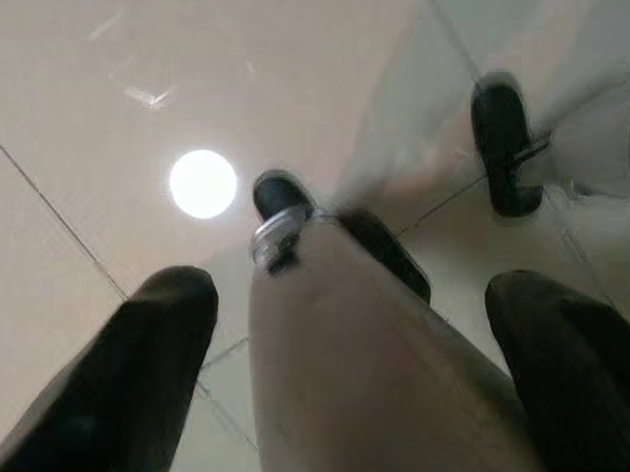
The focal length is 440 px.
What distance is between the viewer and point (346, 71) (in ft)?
1.774

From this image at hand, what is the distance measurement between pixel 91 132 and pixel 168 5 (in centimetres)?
18.2

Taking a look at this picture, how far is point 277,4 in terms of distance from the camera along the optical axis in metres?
0.519

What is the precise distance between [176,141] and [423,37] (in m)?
0.334

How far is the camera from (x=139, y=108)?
544mm

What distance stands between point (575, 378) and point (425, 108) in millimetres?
530

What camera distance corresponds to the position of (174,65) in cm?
53.3

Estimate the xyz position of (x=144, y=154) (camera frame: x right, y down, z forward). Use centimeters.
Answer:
(-21.8, -10.3, 55.5)

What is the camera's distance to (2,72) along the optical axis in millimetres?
537

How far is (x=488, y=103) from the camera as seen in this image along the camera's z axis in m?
0.552

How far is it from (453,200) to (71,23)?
531 mm

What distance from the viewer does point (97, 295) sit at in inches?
23.00

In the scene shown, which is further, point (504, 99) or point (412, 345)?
point (504, 99)

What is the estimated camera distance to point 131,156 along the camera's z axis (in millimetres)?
555

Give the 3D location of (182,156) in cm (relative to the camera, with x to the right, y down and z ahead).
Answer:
(-16.9, -10.0, 55.6)

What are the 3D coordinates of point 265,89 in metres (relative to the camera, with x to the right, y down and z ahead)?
(-0.061, -0.180, 0.542)

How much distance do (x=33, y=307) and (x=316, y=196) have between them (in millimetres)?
416

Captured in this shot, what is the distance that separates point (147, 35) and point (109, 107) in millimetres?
100

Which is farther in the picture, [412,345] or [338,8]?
[338,8]

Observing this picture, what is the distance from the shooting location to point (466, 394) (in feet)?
0.302

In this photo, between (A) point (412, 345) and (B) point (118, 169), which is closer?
(A) point (412, 345)
